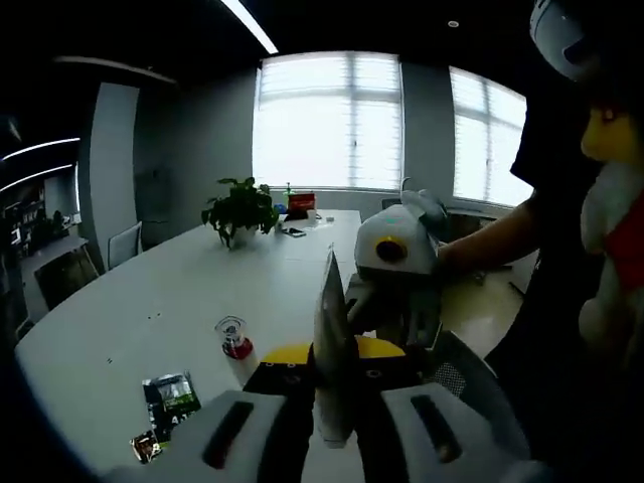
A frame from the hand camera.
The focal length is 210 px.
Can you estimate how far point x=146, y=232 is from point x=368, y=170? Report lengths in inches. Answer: Looks like 151.4 inches.
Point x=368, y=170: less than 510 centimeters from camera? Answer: Yes
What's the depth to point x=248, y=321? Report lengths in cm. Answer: Maybe 49.0 centimeters.
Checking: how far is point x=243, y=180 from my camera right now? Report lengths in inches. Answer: Maybe 96.6 inches.
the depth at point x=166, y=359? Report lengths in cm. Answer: I'd say 31.3 centimeters.
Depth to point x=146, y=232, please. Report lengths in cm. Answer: About 281.9 centimeters.
